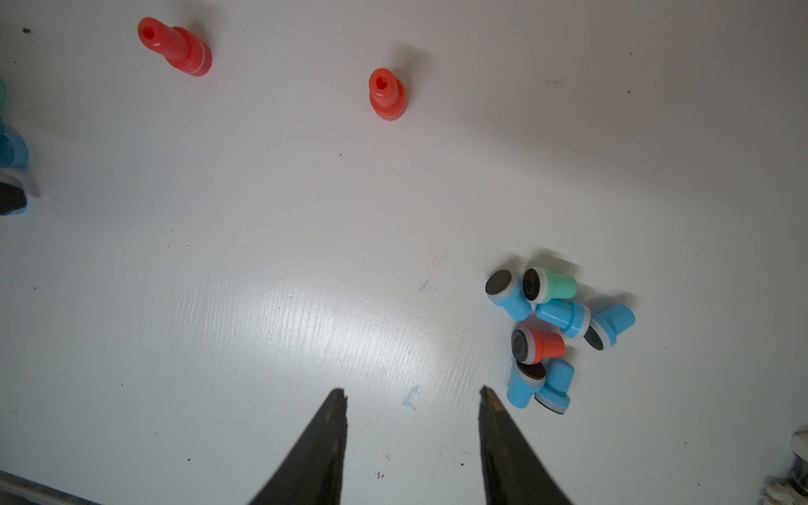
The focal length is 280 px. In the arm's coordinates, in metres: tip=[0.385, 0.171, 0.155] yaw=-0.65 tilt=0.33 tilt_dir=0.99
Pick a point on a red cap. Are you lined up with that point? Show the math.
Red cap: at (388, 95)
Where the gripper would land: (415, 289)
Offset right in the picture ≈ -0.019 m
Offset up in the picture ≈ 0.130 m
Picture right, in the arm's axes = (cos(yaw), sin(yaw)) = (cos(-0.65), sin(-0.65)) = (0.796, -0.605)
Picture up, in the arm's axes = (-sin(yaw), cos(yaw)) = (0.605, 0.796)
Move = offset right · picture right + offset up · picture up = -0.019 · (0.796, -0.605) + 0.130 · (0.605, 0.796) = (0.064, 0.115) m
Goal = tip + move = (0.385, 0.171) + (0.064, 0.115) = (0.449, 0.286) m
Distance to move = √(0.064² + 0.115²) = 0.132 m
Lined up (within 0.02 m)? 0.132 ≥ 0.02, so no
